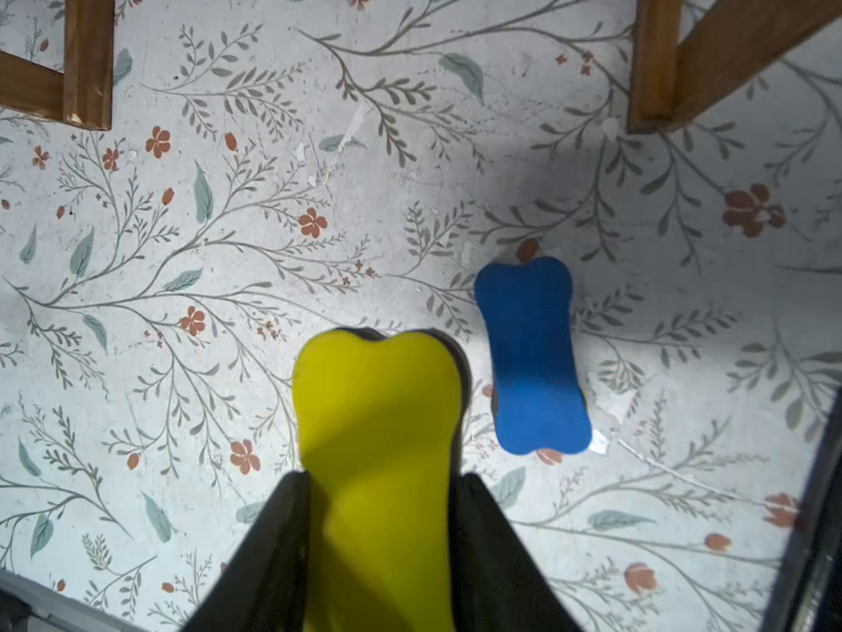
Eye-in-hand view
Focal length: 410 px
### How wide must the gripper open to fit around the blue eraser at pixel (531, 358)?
Roughly 3.0 centimetres

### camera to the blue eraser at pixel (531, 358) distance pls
Roughly 15.6 centimetres

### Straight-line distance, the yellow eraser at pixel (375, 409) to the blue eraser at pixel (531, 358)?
Roughly 8.9 centimetres

